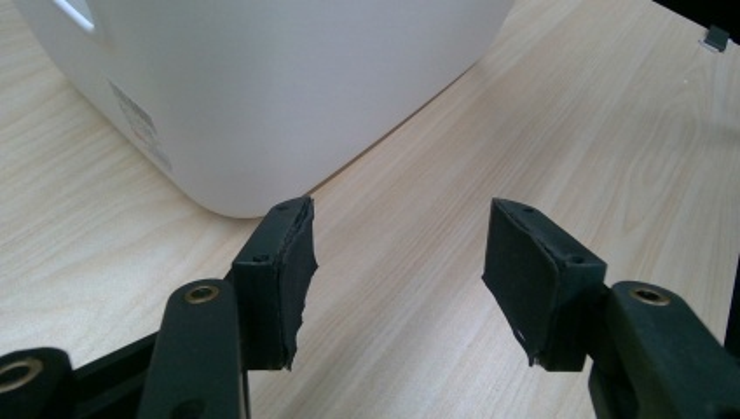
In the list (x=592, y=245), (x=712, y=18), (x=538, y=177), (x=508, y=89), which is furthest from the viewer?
(x=712, y=18)

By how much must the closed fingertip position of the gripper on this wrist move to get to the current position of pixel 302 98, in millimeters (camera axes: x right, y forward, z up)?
(-33, 19, 46)

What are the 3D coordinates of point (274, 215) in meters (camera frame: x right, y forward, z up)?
(-0.023, 0.094, -0.001)

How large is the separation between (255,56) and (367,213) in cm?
10.8

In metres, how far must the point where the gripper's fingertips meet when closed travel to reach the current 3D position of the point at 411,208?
0.094

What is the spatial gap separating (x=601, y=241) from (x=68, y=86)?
1.027 feet

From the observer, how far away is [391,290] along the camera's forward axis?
179mm

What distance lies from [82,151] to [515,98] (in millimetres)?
270

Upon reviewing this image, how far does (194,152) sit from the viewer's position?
0.441 feet

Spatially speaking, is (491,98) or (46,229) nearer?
(46,229)

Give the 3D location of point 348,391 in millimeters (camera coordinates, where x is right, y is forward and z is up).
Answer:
(-9, 153, -73)

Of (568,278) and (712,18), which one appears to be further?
(712,18)

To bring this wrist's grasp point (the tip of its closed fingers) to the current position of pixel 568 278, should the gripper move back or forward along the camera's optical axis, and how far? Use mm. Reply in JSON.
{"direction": "back", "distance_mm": 42}

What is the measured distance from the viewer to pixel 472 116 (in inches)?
10.09

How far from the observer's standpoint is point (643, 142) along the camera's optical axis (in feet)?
0.909

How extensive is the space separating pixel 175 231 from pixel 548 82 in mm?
282

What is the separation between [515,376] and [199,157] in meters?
0.160

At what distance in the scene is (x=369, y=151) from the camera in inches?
8.77

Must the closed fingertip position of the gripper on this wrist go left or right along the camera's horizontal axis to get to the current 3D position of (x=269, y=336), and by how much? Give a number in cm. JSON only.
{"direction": "left", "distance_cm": 3.0}

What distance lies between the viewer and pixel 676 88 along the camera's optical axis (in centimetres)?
32.7

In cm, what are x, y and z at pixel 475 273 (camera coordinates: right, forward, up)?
(5.4, 19.3, -3.2)

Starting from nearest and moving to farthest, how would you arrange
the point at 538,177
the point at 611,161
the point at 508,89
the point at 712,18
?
the point at 538,177 < the point at 611,161 < the point at 508,89 < the point at 712,18

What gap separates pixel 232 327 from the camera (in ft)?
0.203

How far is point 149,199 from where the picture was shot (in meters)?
0.180

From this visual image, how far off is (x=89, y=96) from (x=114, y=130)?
0.022 meters

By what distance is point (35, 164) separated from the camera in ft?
0.589

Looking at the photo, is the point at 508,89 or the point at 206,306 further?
the point at 508,89
